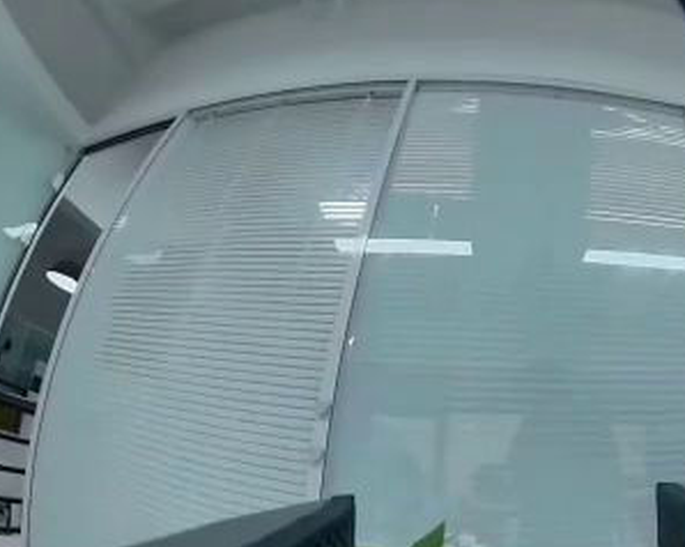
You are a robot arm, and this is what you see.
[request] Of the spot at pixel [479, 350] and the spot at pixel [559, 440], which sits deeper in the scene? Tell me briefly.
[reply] The farther one is the spot at pixel [479, 350].
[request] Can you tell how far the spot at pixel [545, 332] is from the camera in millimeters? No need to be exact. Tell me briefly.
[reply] Looks like 636 mm.
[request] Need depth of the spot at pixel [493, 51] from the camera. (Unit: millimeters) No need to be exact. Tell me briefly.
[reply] About 1264 mm from the camera.
